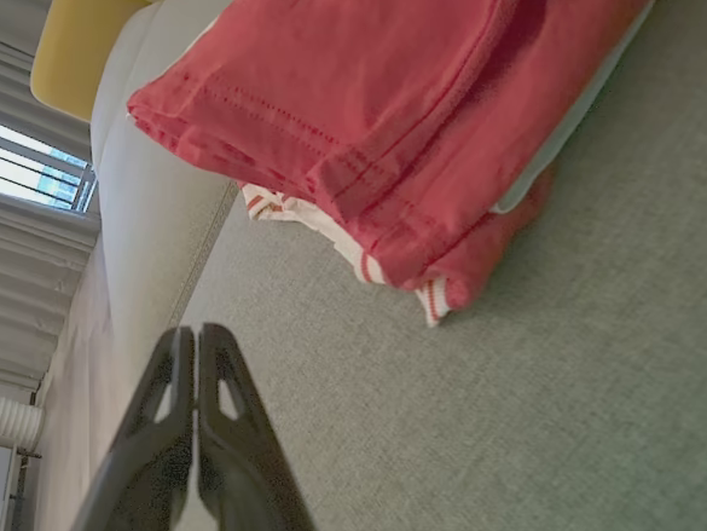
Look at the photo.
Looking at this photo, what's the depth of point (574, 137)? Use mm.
184 mm
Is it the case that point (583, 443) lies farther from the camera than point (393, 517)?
no
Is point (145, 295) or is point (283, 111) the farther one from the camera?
point (145, 295)
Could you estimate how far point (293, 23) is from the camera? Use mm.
201 mm
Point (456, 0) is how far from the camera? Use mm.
181 mm
